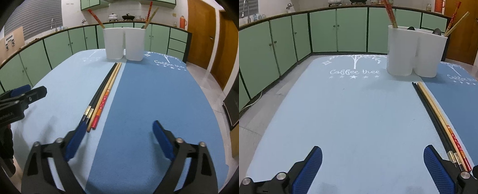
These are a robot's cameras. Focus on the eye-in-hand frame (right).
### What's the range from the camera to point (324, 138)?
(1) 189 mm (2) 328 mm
1

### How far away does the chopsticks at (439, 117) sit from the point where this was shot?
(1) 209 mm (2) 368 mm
1

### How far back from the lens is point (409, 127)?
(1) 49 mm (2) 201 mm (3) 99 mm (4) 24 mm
2

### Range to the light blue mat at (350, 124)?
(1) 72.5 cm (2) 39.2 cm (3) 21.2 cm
3

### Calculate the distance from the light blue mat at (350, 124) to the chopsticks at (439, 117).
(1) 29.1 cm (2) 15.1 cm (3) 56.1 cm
2

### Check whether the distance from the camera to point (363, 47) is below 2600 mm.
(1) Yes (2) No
1

